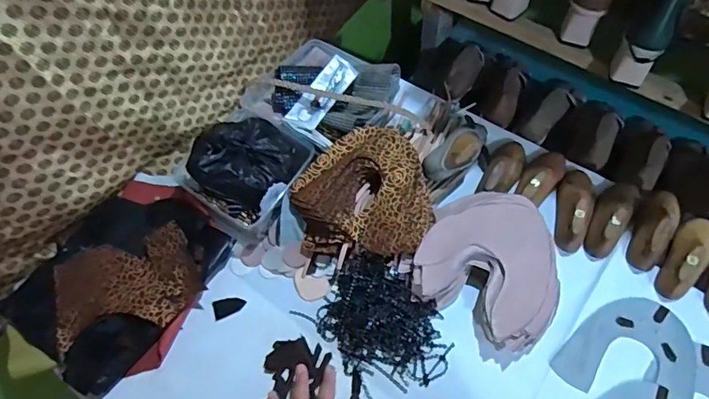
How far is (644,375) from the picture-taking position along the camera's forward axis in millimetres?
580

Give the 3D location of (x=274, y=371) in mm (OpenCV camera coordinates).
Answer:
(-101, 218, 595)

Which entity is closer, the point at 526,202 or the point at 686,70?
the point at 526,202

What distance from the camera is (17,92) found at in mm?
530

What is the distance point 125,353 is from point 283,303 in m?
0.20

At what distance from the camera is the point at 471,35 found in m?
1.10

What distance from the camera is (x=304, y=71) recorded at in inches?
30.75

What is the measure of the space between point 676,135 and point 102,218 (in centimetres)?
106.7

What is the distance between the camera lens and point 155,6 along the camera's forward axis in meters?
0.60

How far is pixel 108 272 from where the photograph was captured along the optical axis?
0.64 metres

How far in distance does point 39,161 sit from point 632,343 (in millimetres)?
795

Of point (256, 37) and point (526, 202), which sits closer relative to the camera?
point (526, 202)

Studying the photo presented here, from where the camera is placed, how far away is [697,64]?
0.93 meters

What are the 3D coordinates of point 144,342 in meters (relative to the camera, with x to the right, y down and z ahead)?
(-0.267, 0.182, 0.602)

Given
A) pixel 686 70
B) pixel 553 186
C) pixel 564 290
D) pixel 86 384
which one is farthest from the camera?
pixel 686 70

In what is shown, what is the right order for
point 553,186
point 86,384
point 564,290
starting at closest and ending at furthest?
point 86,384 < point 564,290 < point 553,186

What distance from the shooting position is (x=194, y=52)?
2.266ft

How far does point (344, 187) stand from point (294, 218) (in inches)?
3.37

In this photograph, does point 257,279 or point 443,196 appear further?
point 443,196

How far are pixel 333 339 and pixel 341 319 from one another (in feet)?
0.10

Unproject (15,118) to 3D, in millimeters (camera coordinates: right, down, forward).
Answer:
(-388, -93, 542)

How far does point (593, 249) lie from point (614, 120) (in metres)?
0.33

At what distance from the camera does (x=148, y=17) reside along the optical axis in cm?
60.7
